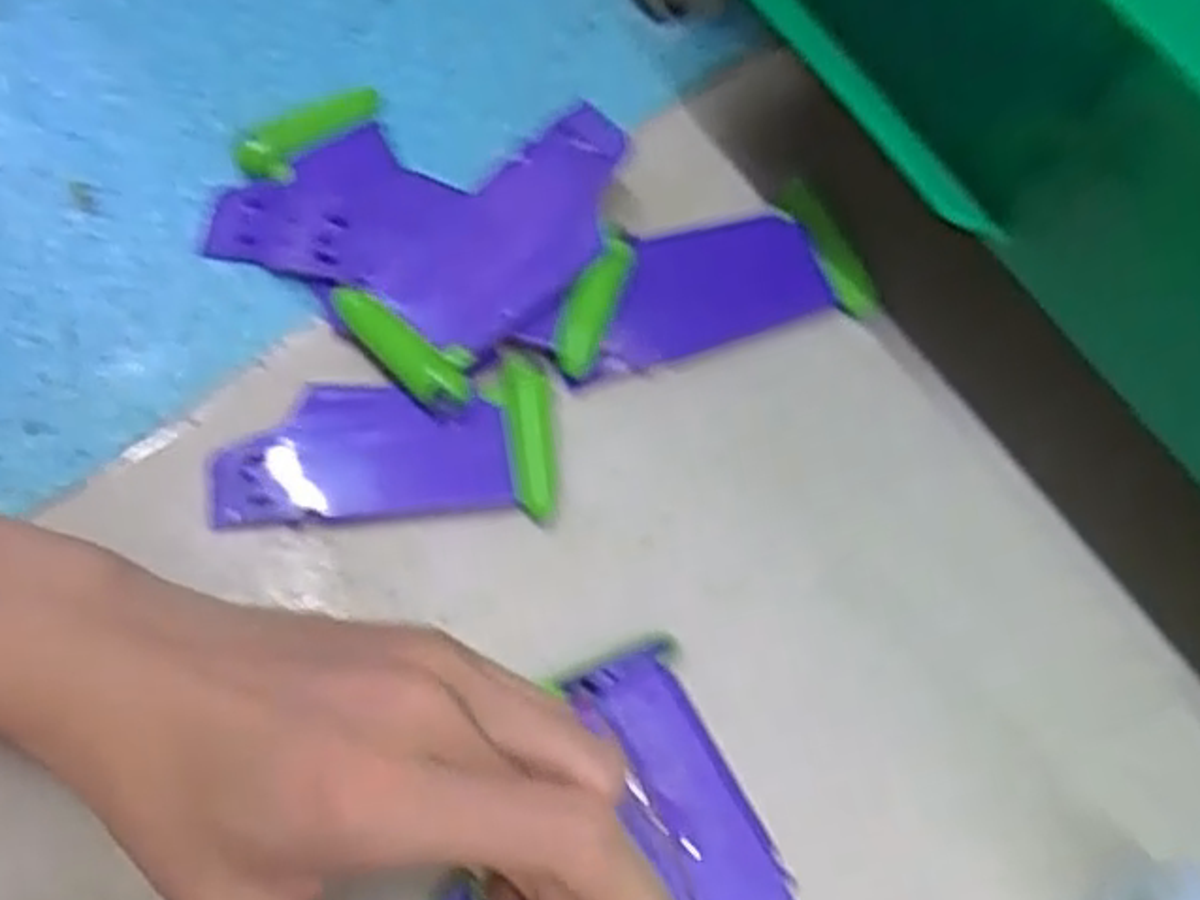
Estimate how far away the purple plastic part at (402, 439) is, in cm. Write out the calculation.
Opposite edges: (206, 472), (559, 466)
True span ≈ 9.2 cm
Span in pixels = √((559 - 206)² + (472 - 466)²) = 353 px
Focal length ≈ 1160 px
Depth = focal length × true span / span in pixels = 1160 × 9.2 / 353 = 30.2 cm
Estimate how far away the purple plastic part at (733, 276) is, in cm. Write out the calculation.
Opposite edges: (554, 341), (861, 264)
True span ≈ 8.7 cm
Span in pixels = √((861 - 554)² + (341 - 264)²) = 317 px
Depth = focal length × true span / span in pixels = 1160 × 8.7 / 317 = 31.8 cm
